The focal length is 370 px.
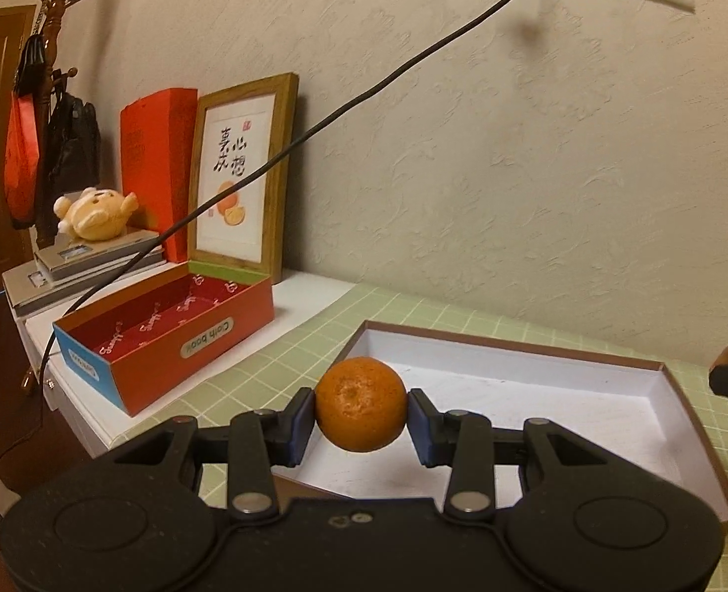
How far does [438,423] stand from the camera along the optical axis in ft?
0.358

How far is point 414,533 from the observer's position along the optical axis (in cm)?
5.2

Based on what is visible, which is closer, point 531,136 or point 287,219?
point 531,136

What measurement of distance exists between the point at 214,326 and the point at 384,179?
332mm

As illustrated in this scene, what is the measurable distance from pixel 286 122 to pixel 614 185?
487 millimetres

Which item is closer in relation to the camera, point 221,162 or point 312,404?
point 312,404

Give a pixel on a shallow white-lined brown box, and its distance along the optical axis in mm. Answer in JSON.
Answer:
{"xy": [620, 419], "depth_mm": 285}

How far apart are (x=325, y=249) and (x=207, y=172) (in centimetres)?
28.6

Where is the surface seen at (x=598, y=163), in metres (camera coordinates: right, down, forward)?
(0.302, -0.174, 0.386)

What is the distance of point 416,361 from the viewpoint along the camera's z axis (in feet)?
1.246

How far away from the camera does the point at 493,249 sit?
0.499 m

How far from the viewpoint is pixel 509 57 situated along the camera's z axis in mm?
392

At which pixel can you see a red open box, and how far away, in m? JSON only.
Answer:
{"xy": [172, 339], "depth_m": 0.328}

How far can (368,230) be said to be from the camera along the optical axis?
1.935 ft

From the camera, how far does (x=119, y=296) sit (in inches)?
16.83

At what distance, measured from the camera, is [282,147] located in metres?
0.542

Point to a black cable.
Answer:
[371,93]

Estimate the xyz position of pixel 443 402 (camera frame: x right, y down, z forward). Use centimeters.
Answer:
(7.4, 9.8, 32.9)

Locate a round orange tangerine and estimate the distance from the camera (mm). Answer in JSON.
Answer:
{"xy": [360, 404], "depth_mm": 135}

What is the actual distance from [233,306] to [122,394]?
167mm

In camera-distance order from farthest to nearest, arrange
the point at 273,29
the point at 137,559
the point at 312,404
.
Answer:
the point at 273,29
the point at 312,404
the point at 137,559
